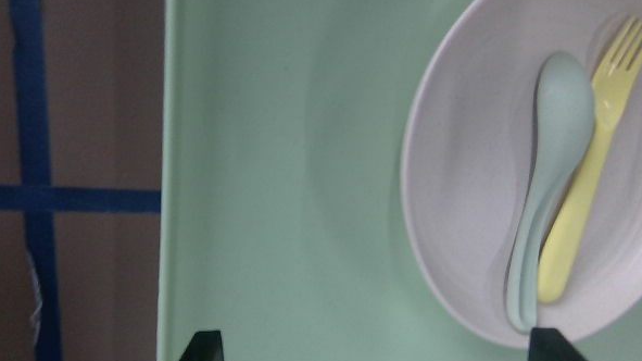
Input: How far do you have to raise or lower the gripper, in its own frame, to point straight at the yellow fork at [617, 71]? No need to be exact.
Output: Up 0.09 m.
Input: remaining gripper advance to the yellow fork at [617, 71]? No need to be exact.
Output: 0.14 m.
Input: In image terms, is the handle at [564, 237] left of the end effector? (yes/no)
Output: No.
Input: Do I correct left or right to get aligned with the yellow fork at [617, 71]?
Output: Right.
